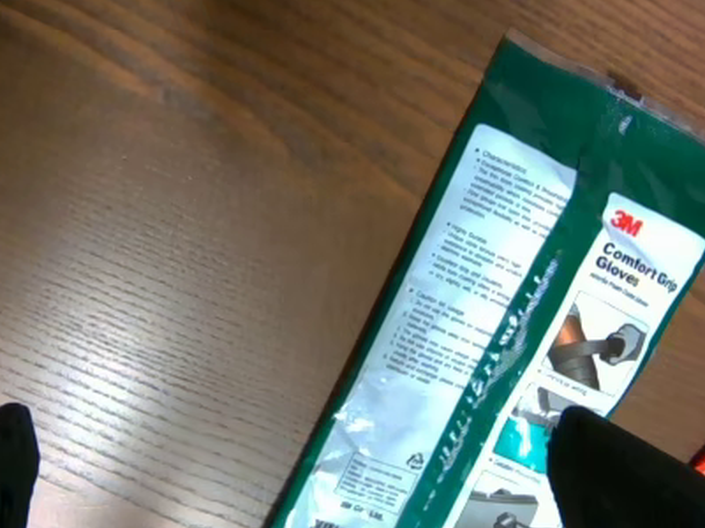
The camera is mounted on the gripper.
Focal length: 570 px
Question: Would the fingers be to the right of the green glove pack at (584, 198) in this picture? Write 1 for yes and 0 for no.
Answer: 0

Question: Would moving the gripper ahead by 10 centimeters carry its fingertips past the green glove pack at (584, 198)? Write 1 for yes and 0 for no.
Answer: 0

